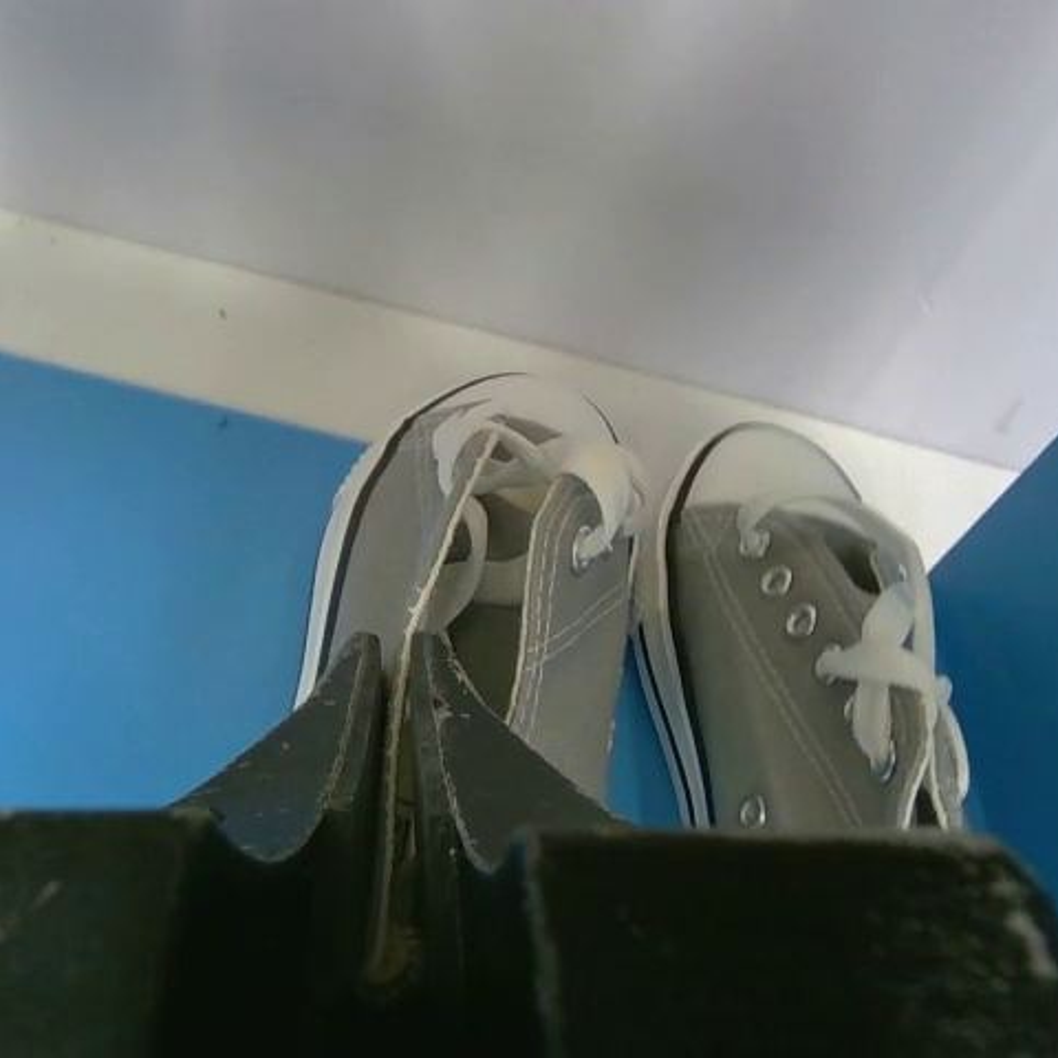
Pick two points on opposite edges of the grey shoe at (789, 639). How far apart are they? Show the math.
Real size ≈ 8.3 cm
Edge pixels: (641, 673), (929, 608)
Size in pixels = √((929 - 641)² + (673 - 608)²) = 295 px
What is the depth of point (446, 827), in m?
0.072
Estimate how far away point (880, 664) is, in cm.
18.2
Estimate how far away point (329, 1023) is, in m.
0.062
